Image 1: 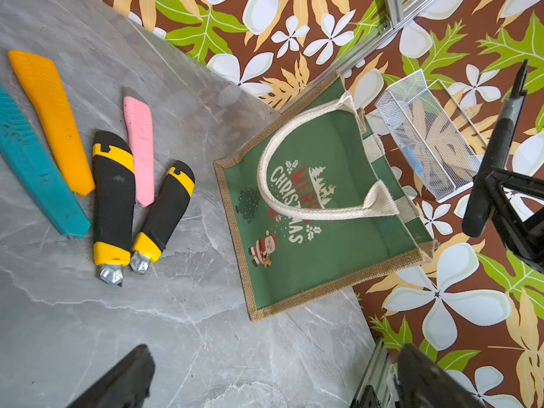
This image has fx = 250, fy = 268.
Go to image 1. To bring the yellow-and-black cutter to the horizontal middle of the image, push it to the right.
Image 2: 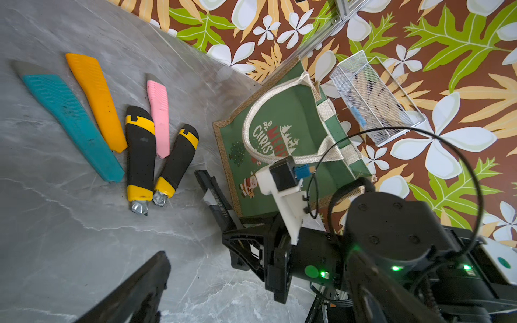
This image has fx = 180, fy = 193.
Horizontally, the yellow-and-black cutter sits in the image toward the left.
